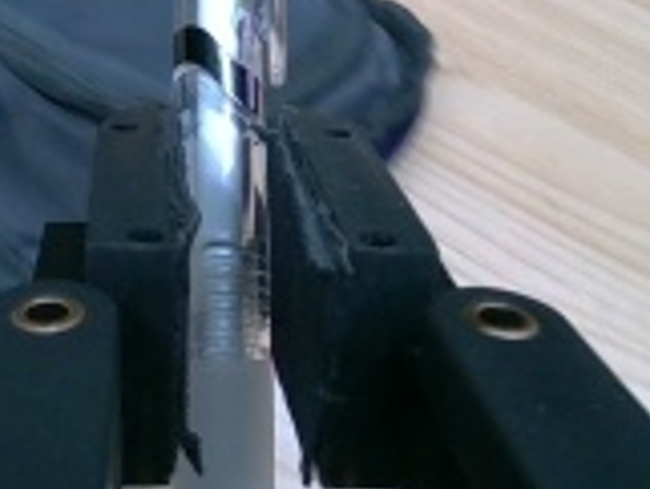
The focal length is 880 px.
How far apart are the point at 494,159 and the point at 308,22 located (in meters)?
0.062

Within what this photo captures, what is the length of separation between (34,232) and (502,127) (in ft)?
0.410

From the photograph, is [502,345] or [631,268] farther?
[631,268]

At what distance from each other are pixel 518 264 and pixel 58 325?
0.549ft

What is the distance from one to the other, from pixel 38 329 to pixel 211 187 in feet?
0.125

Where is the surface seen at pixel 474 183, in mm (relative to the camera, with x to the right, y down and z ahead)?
(36, -16, 229)

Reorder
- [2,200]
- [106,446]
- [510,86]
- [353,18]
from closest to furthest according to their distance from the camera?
[106,446] → [2,200] → [353,18] → [510,86]

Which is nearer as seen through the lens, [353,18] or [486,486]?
[486,486]

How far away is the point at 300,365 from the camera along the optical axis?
0.086 meters

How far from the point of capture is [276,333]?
96mm

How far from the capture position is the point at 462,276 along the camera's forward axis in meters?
0.217

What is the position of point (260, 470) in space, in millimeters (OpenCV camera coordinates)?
(-7, 24, 98)

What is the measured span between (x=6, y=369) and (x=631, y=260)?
0.192m

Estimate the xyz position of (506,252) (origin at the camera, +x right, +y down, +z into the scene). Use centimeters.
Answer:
(4.2, 0.1, 22.3)

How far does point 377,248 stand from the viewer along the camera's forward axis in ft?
0.252

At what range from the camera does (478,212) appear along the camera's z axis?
226 millimetres

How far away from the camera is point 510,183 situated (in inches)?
9.13

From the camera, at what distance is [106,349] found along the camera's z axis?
6.6 centimetres

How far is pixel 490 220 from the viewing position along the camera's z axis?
0.226 m

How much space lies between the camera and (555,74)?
0.252m

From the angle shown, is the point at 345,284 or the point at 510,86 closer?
the point at 345,284

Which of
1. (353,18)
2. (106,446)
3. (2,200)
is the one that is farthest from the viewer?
(353,18)

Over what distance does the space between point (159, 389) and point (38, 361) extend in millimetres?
16
